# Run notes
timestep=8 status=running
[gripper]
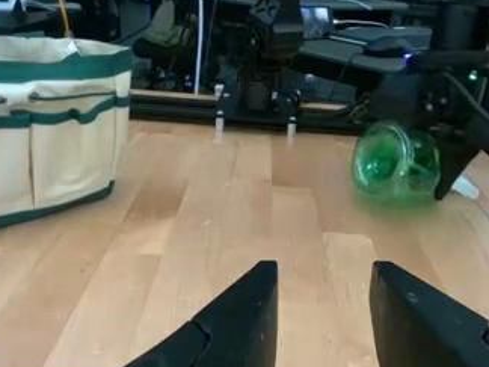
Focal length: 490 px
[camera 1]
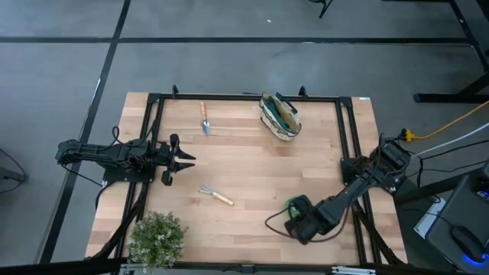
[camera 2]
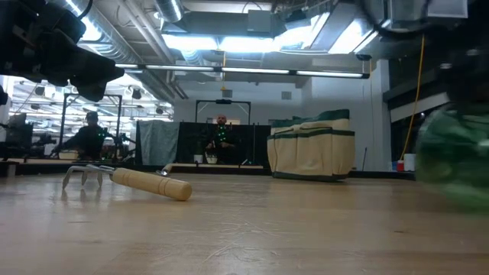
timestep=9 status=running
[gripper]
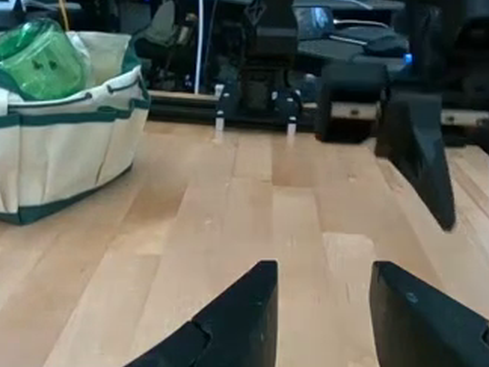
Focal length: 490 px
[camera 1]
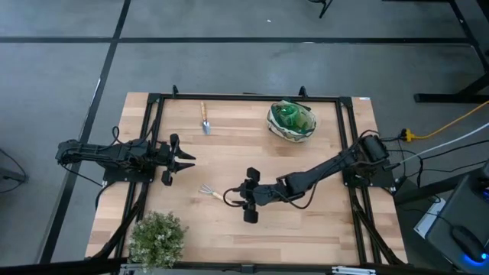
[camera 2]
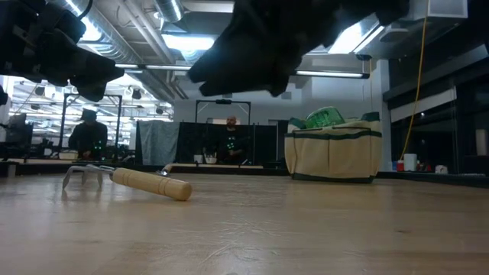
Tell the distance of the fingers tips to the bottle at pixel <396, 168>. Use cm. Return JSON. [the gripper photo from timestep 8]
{"answer_cm": 44.3}

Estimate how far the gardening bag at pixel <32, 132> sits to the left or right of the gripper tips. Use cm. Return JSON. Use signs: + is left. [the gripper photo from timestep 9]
{"left_cm": 21.5}

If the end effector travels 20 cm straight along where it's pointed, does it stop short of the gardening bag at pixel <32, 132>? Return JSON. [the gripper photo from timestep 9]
{"answer": true}

